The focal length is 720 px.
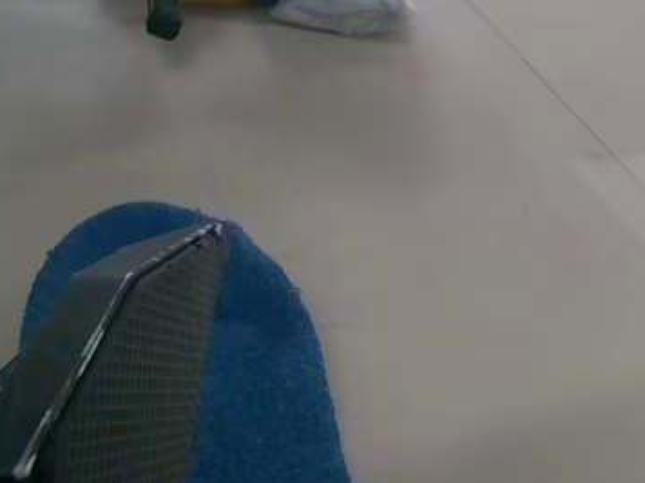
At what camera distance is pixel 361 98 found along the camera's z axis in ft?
1.119

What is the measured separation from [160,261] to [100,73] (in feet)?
0.804

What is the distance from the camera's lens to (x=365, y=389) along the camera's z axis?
0.743ft

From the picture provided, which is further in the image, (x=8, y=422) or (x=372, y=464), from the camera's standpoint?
(x=372, y=464)

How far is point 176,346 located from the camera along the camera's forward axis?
8.7 cm

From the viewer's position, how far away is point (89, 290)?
76 millimetres

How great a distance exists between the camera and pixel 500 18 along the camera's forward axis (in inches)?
17.41

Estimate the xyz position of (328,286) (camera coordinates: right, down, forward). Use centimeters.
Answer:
(0.3, 1.5, 25.2)

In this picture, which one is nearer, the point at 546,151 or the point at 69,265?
the point at 69,265

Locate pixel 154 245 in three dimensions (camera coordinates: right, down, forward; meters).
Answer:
(-0.020, 0.000, 0.090)

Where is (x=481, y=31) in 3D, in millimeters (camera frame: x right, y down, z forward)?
(97, -129, 423)

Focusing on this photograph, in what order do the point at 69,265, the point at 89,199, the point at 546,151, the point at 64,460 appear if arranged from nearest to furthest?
the point at 64,460 → the point at 69,265 → the point at 89,199 → the point at 546,151

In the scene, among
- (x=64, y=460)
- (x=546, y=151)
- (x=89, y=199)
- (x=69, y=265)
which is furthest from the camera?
(x=546, y=151)

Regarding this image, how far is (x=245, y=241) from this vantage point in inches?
9.66

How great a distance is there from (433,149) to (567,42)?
181 millimetres

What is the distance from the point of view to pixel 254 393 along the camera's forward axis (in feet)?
0.694

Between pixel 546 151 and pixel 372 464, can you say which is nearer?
pixel 372 464

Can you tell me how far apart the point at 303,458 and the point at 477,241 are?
12.4 cm

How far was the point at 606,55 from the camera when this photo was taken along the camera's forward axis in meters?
0.443

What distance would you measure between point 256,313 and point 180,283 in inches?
5.63

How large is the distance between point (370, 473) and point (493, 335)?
0.072 m

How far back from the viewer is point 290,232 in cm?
26.6

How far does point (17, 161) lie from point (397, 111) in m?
0.167
